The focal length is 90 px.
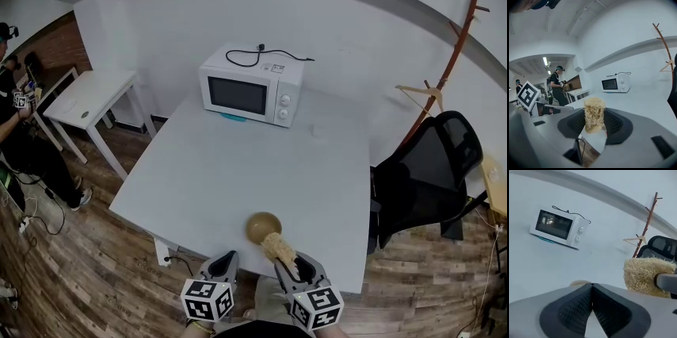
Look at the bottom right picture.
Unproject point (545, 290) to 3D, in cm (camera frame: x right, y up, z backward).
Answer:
(-14.7, -11.9, -26.3)

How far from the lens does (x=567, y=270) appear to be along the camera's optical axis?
42.4 centimetres

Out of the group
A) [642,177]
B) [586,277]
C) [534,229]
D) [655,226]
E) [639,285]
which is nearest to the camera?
[639,285]

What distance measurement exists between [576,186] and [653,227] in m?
1.29

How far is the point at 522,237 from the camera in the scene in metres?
0.53

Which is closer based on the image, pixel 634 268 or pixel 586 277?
pixel 634 268

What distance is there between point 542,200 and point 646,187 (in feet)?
4.51

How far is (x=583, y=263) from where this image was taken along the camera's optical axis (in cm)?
56.2

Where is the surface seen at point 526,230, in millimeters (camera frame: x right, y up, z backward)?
(-578, 182, -666)

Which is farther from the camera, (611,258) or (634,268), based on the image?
(611,258)

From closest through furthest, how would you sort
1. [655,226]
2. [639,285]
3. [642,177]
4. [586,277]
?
[639,285]
[586,277]
[642,177]
[655,226]

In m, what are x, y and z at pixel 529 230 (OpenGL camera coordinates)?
(-0.570, 0.190, -0.698)

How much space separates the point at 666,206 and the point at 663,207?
2.49 inches

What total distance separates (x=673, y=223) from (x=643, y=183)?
81.9 centimetres

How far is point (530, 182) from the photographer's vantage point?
80.7cm

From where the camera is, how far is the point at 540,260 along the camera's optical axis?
1.313 feet

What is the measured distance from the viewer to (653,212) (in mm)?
1048

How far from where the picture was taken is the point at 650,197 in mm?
968

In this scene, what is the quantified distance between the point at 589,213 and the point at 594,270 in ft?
2.69

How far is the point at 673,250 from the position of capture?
64.6 cm

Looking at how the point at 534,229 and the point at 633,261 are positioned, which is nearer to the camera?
the point at 633,261

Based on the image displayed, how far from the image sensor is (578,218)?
627 millimetres

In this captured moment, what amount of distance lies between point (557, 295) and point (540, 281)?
0.26 meters
